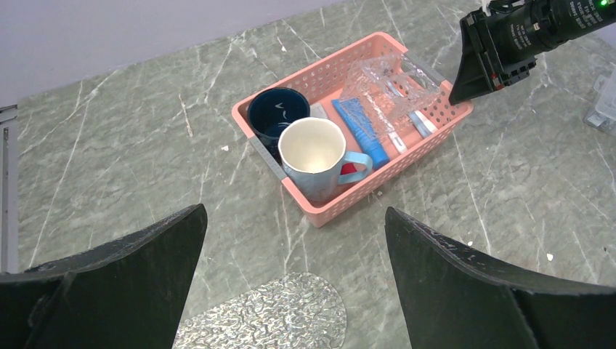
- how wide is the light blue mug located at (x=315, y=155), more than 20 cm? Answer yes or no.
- No
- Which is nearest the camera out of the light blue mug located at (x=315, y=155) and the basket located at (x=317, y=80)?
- The light blue mug is nearer the lens.
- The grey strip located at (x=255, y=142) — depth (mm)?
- Looks like 429 mm.
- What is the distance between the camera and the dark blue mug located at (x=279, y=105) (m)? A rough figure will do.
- Roughly 0.47 m.
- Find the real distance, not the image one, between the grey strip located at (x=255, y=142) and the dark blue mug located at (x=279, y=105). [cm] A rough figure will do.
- roughly 8 cm
